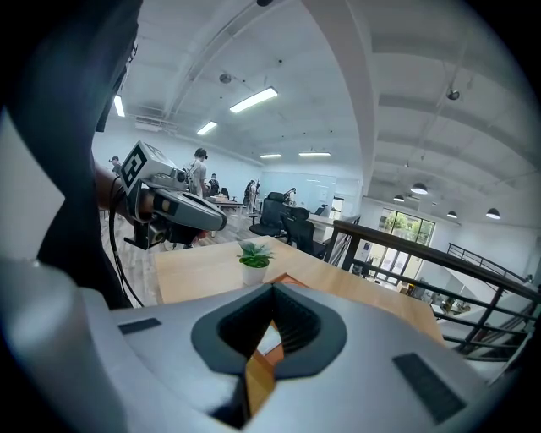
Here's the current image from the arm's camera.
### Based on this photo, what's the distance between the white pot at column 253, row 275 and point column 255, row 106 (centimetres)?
Measured point to point, the white pot at column 253, row 275 and point column 255, row 106 are 447.9 centimetres apart.

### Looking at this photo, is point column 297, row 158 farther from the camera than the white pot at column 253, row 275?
Yes

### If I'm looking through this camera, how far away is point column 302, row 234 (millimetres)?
From where the picture was taken, point column 302, row 234 is about 1511 millimetres away.

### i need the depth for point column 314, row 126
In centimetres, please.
The distance between the lens and point column 314, row 126 is 368.6 centimetres.

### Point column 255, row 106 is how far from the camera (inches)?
From the viewpoint of this photo, point column 255, row 106 is 121.7 inches away.

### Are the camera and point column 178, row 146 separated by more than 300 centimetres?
Yes

